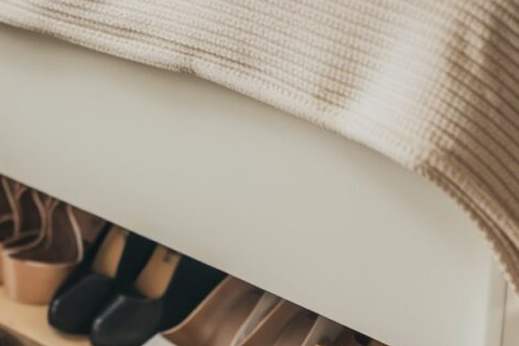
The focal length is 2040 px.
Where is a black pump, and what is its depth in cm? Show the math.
Location: (98, 279)
Edges: (55, 329), (140, 234)
Size in the image = √((140 - 55)² + (329 - 234)²) = 127 px
Physical size ≈ 17.5 cm
Depth = focal length × physical size / size in the image = 2040 × 17.5 / 127 = 281.1 cm
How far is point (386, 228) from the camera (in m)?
2.272
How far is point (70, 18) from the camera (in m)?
2.441
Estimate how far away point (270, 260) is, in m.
2.416
